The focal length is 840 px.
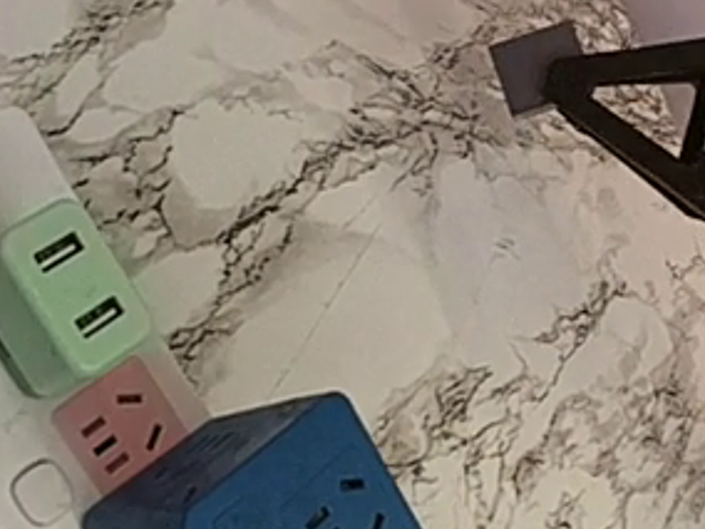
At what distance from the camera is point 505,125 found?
443 millimetres

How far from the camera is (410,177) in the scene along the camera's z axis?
0.383 m

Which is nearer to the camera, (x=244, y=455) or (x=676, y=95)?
(x=244, y=455)

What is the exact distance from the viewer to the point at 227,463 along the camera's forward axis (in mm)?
196

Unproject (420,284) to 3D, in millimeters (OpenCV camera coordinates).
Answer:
(30, 9, 368)

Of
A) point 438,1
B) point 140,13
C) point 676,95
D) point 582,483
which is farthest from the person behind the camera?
point 676,95

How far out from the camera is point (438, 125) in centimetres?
40.5

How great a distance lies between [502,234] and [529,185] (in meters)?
0.043

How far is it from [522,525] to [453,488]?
5.0 cm

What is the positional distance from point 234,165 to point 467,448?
0.520ft

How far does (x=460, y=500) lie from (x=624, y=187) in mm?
249

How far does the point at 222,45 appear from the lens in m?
0.332

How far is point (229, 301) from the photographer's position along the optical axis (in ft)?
0.995

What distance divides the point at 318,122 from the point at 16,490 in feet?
0.676

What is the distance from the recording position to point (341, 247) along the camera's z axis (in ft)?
1.130

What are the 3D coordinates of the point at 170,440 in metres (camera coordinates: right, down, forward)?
(-0.054, 0.052, 0.241)

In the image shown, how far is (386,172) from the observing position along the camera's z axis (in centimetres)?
37.3

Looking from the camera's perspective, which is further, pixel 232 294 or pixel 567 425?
pixel 567 425

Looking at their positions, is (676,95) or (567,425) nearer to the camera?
(567,425)

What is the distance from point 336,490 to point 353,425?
0.058 ft

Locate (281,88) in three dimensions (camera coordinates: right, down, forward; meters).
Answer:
(-0.029, -0.074, 0.346)

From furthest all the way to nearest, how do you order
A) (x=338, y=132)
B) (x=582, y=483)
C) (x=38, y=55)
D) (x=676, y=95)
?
(x=676, y=95)
(x=582, y=483)
(x=338, y=132)
(x=38, y=55)

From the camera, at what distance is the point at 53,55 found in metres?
0.282
